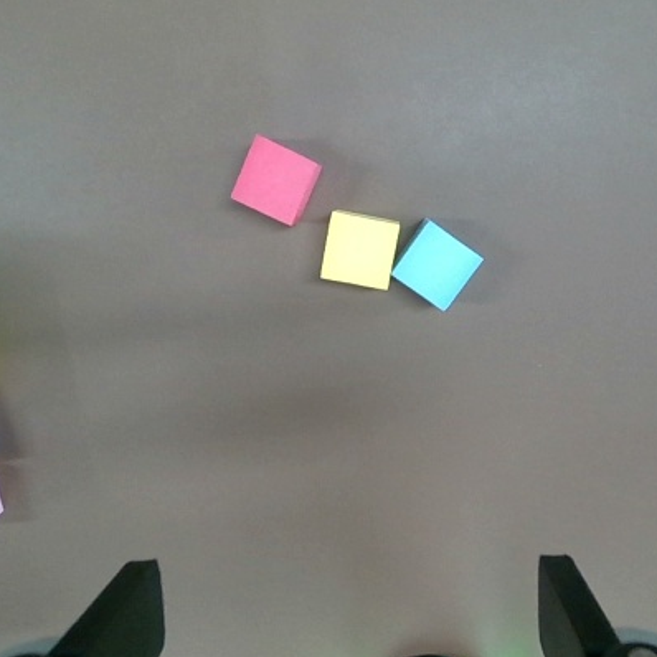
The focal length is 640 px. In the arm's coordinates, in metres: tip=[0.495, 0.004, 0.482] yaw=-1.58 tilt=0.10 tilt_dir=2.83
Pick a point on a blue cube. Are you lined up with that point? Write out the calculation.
Blue cube: pixel (434, 268)
Going straight down, the gripper lands at: (392, 292)
Gap right in the picture: about 0.040 m
Gap up in the picture: about 0.030 m
Picture right, in the arm's axes = (cos(yaw), sin(yaw)) = (cos(-1.58), sin(-1.58)) = (-0.009, -1.000)
Picture up, in the arm's axes = (-sin(yaw), cos(yaw)) = (1.000, -0.009)
Move = gap right * picture right + gap up * picture up = 0.040 * (-0.009, -1.000) + 0.030 * (1.000, -0.009) = (0.030, -0.040) m
Target = tip + move = (0.495, 0.004) + (0.030, -0.040) = (0.525, -0.036) m
Length of the move = sqrt(0.030^2 + (-0.040)^2) = 0.050 m
Lined up (within 0.02 m)? 0.050 >= 0.02, so no
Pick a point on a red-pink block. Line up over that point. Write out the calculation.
Red-pink block: pixel (278, 177)
Going straight down, the gripper lands at: (392, 292)
Gap right in the picture: about -0.097 m
Gap up in the picture: about 0.111 m
Picture right, in the arm's axes = (cos(yaw), sin(yaw)) = (cos(-1.58), sin(-1.58)) = (-0.009, -1.000)
Picture up, in the arm's axes = (-sin(yaw), cos(yaw)) = (1.000, -0.009)
Move = gap right * picture right + gap up * picture up = -0.097 * (-0.009, -1.000) + 0.111 * (1.000, -0.009) = (0.112, 0.096) m
Target = tip + move = (0.495, 0.004) + (0.112, 0.096) = (0.607, 0.100) m
Length of the move = sqrt(0.112^2 + 0.096^2) = 0.148 m
Lined up to begin with (within 0.02 m)? 0.148 >= 0.02, so no
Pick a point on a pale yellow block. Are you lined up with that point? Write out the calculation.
Pale yellow block: pixel (362, 241)
Going straight down, the gripper lands at: (392, 292)
Gap right in the picture: about -0.026 m
Gap up in the picture: about 0.055 m
Picture right, in the arm's axes = (cos(yaw), sin(yaw)) = (cos(-1.58), sin(-1.58)) = (-0.009, -1.000)
Picture up, in the arm's axes = (-sin(yaw), cos(yaw)) = (1.000, -0.009)
Move = gap right * picture right + gap up * picture up = -0.026 * (-0.009, -1.000) + 0.055 * (1.000, -0.009) = (0.055, 0.026) m
Target = tip + move = (0.495, 0.004) + (0.055, 0.026) = (0.550, 0.030) m
Length of the move = sqrt(0.055^2 + 0.026^2) = 0.061 m
Lined up (within 0.02 m)? 0.061 >= 0.02, so no
